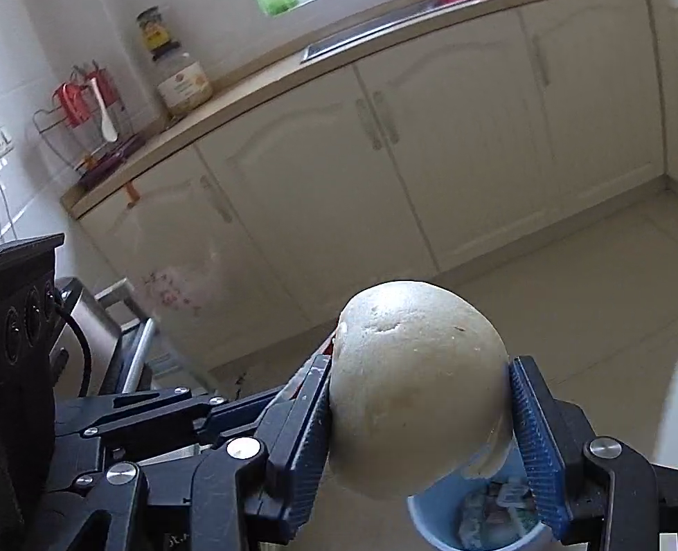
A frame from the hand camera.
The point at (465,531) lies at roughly 29 in from the camera.
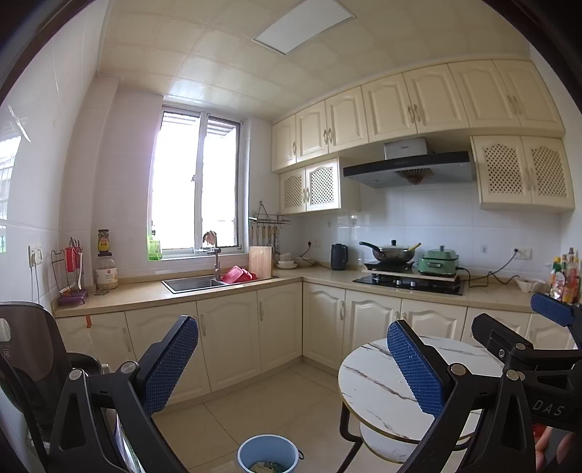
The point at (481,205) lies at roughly 47 in from the camera.
